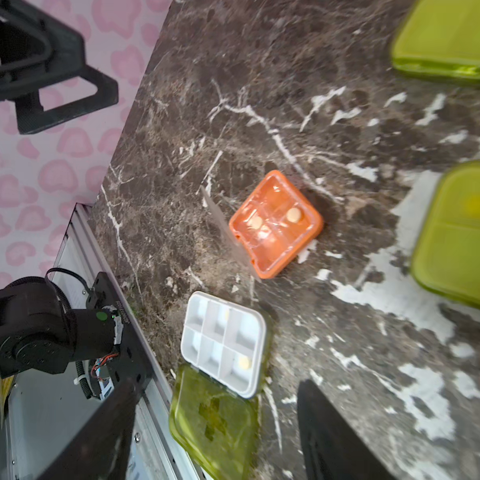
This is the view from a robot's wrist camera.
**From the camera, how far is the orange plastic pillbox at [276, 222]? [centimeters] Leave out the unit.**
22.7

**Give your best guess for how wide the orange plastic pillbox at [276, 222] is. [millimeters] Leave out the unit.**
63

